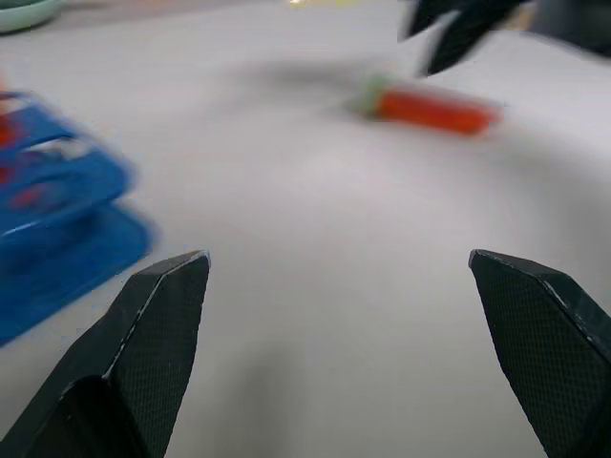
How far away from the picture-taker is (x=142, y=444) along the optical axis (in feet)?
0.203

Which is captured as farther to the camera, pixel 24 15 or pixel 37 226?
pixel 24 15

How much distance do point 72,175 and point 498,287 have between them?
0.179 metres

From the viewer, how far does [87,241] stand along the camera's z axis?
0.192 meters

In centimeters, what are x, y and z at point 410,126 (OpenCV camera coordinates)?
(8.7, -8.7, 31.5)

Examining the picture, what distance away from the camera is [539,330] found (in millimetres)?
71

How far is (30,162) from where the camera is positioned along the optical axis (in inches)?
7.00

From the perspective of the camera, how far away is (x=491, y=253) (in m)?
0.095

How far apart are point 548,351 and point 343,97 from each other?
304 mm

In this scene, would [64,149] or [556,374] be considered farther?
[64,149]

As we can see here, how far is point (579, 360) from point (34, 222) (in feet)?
0.584

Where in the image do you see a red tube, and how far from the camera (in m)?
[435,108], 0.314 m

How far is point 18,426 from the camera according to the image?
0.051m

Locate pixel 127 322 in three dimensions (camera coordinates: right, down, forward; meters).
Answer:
(-0.029, 0.015, 0.062)

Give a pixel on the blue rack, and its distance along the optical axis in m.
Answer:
(58, 224), 0.156 m

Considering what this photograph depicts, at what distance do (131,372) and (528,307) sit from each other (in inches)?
2.91

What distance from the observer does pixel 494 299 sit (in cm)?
9.0

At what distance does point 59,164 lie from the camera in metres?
0.178

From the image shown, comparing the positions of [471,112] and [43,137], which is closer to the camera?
[43,137]
